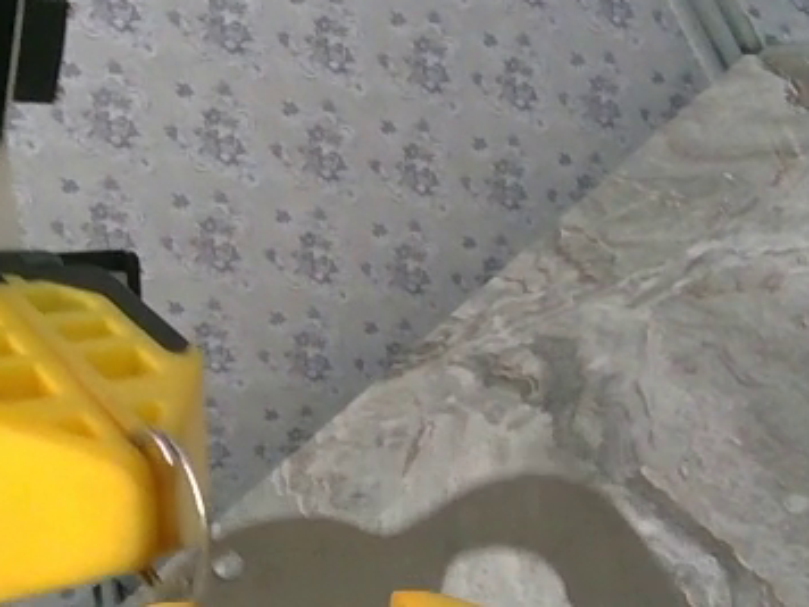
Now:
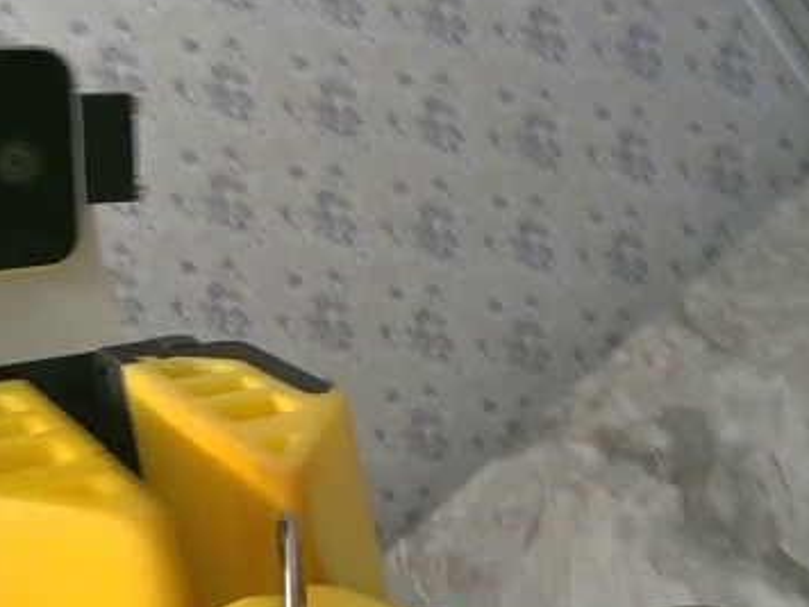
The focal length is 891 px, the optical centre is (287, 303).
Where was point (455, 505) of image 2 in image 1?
[337, 426]
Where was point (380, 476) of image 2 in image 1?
[263, 397]
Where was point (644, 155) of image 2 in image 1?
[527, 84]
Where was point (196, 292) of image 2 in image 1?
[78, 212]
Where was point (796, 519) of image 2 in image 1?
[656, 446]
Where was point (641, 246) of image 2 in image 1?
[521, 174]
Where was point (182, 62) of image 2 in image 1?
out of view
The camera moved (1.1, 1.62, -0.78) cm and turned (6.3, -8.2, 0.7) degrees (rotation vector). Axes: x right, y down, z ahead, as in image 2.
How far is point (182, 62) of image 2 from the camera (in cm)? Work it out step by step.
Match in image 1: out of view, so can't triangulate
Depth by eye ≈ 69.8 cm
